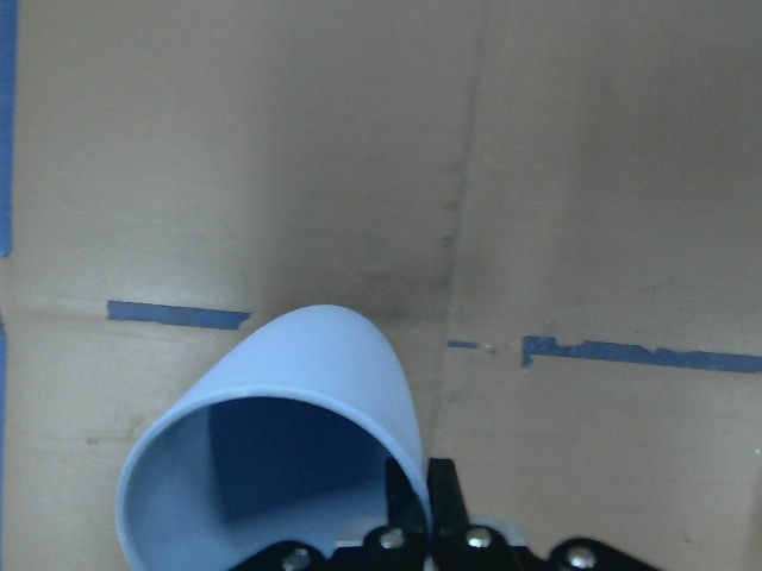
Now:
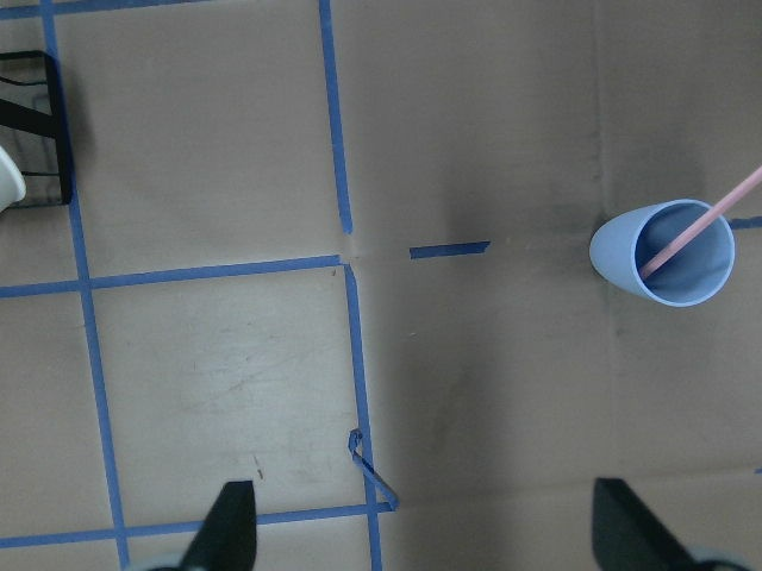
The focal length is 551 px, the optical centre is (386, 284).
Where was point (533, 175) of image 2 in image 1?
[342, 215]
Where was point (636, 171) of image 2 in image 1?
[517, 241]
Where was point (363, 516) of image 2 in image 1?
out of view
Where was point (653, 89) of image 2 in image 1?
[568, 107]
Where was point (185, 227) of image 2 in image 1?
out of view
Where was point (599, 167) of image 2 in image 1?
[456, 222]
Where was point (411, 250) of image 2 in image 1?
[110, 304]
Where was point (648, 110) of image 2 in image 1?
[554, 140]
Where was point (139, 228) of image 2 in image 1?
out of view
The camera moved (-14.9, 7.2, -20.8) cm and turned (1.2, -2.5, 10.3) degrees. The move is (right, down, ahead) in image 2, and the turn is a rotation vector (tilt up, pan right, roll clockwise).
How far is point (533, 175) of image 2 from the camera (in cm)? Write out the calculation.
Match in image 1: (342, 215)
Lens distortion: small
With the camera's turn undone = (342, 215) rotated by (-1.2, 2.5, -10.3) degrees = (356, 234)
Shift in x = 356 − 533 = -177 px
Pixels from centre = 356 − 386 = -30 px
Depth = (focal length × move right − pixels from centre × move ahead) / shift = (551 × (-14.9) − (-30) × (-20.8)) / (-177) = (-8209.9 − 624) / (-177) = -8833.9 / (-177) = 49.9 cm
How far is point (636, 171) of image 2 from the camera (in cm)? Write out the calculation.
Match in image 1: (517, 241)
Lens distortion: small
With the camera's turn undone = (517, 241) rotated by (-1.2, 2.5, -10.3) degrees = (533, 227)
Shift in x = 533 − 636 = -103 px
Pixels from centre = 533 − 386 = 147 px
Depth = (focal length × move right − pixels from centre × move ahead) / shift = (551 × (-14.9) − 147 × (-20.8)) / (-103) = (-8209.9 − (-3057.6)) / (-103) = -5152.3 / (-103) = 50.0 cm
